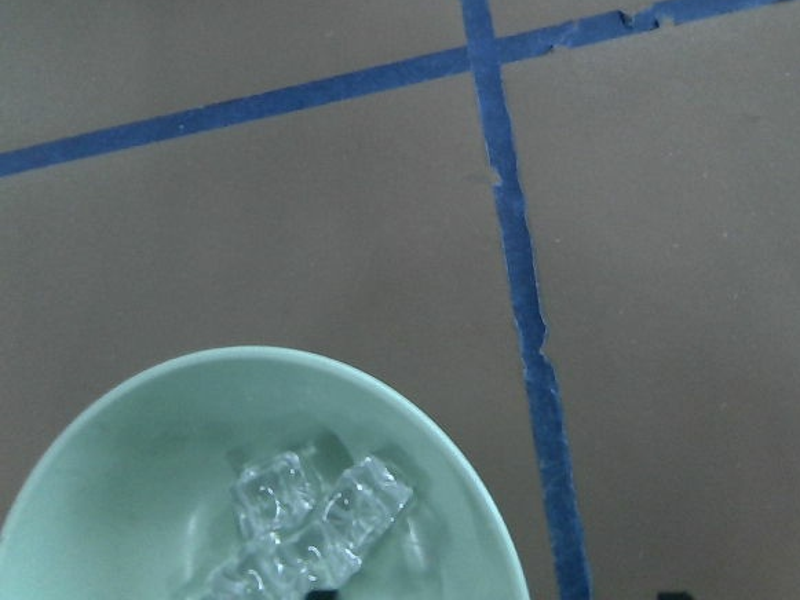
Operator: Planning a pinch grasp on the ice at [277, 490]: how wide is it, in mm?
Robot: 26 millimetres
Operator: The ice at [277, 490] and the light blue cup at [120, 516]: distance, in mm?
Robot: 44 millimetres
